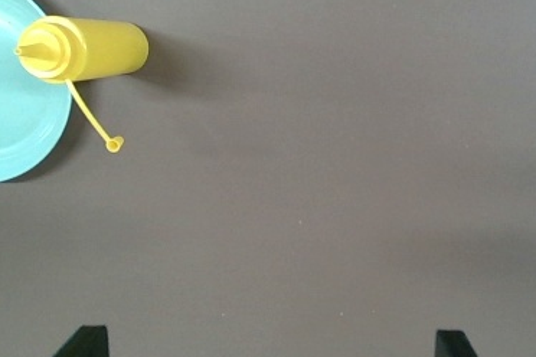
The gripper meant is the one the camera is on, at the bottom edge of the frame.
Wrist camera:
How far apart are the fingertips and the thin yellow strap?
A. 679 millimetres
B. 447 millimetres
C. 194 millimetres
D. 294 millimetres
D.
